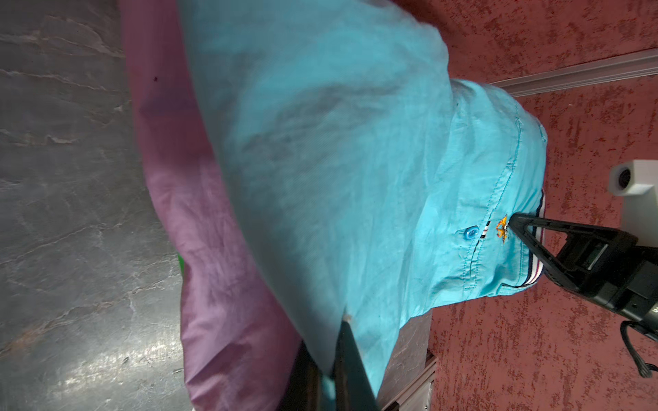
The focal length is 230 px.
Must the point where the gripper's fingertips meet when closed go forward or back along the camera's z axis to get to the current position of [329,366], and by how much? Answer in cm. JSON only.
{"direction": "back", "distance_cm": 2.2}

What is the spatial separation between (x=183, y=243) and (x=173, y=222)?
0.013 metres

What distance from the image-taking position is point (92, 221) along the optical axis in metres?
0.187

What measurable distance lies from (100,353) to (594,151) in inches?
32.46

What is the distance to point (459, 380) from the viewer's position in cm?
66.4

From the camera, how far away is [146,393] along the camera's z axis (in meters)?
0.228

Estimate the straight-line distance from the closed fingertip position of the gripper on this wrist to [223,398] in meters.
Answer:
0.107

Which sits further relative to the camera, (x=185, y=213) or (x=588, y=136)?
(x=588, y=136)

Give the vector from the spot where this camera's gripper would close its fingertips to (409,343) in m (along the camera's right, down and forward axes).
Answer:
(0.211, 0.284, 0.492)

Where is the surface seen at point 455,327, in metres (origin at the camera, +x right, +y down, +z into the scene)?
(0.376, 0.338, 0.671)

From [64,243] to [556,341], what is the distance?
2.729ft

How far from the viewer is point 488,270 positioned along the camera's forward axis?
274 mm

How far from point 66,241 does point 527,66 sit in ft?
2.519

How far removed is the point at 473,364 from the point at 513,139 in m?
0.666

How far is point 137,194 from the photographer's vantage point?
0.203m

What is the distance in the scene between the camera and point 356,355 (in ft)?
0.250

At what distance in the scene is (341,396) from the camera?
6.2 cm

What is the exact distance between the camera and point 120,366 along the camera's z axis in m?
0.212

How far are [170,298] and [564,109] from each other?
2.561ft

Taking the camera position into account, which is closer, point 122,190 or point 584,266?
point 122,190

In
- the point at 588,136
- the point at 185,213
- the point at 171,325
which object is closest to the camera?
the point at 185,213

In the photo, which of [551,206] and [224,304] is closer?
[224,304]

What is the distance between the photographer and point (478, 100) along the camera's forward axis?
201 mm

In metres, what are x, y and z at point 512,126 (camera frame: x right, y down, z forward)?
(0.181, -0.070, 0.224)

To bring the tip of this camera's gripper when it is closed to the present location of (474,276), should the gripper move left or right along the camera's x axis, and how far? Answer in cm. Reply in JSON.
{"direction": "right", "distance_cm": 17.0}

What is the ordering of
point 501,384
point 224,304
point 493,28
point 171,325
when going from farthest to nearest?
point 501,384 > point 493,28 > point 171,325 > point 224,304

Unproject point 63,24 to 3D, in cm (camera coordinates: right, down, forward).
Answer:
(-18.9, -12.1, 16.5)
